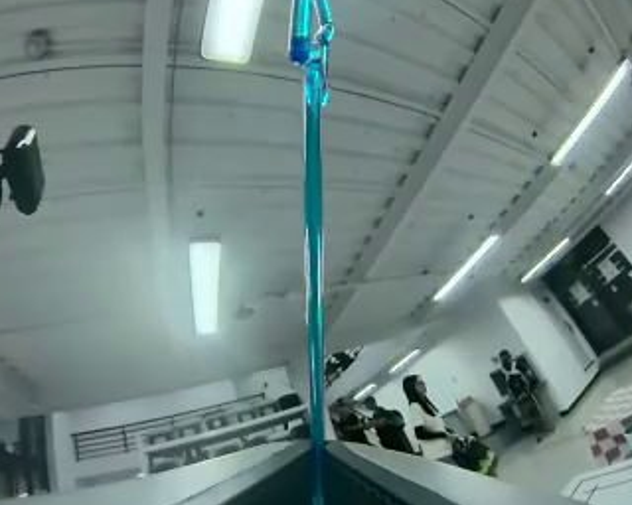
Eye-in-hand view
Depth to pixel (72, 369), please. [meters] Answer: Approximately 2.692 m
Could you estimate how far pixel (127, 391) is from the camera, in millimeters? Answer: Approximately 3464 mm
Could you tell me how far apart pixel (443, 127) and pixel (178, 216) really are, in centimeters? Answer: Approximately 206.4 cm
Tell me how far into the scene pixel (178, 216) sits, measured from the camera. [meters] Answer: Approximately 2.020 m
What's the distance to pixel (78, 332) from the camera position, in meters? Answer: Approximately 2.360 m
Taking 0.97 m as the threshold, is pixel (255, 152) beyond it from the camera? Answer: Yes
